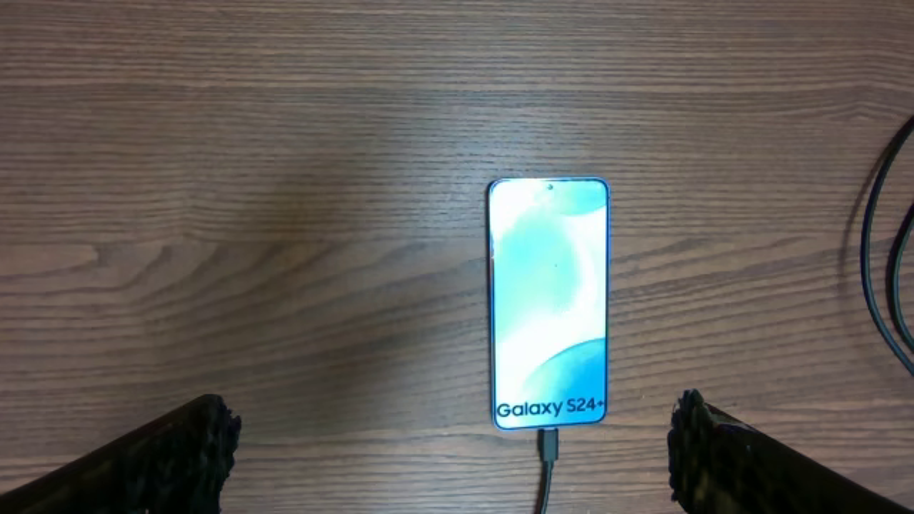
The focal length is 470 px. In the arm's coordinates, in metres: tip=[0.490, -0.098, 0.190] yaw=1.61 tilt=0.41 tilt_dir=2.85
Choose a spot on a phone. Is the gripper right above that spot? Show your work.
Phone: at (547, 212)
Going straight down, the gripper lands at: (413, 290)
Gap right in the picture: about 0.082 m
Gap up in the picture: about 0.050 m
Picture right, in the arm's axes = (cos(yaw), sin(yaw)) = (cos(1.61), sin(1.61)) = (-0.039, 0.999)
Picture up, in the arm's axes = (-sin(yaw), cos(yaw)) = (-0.999, -0.039)
Move = gap right * picture right + gap up * picture up = 0.082 * (-0.039, 0.999) + 0.050 * (-0.999, -0.039) = (-0.053, 0.080) m
New position = tip + move = (0.490, -0.098) + (-0.053, 0.080) = (0.437, -0.018) m
Distance to move = sqrt((-0.053)^2 + 0.080^2) = 0.096 m
Lined up (within 0.02 m)? 0.096 >= 0.02, so no
